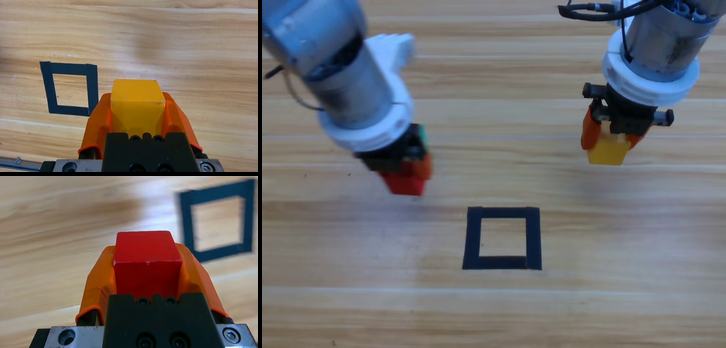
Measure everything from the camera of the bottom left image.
the square located at (218, 220) real width: 9 cm
the square located at (218, 220) or the red cube located at (146, 263) farther away: The square
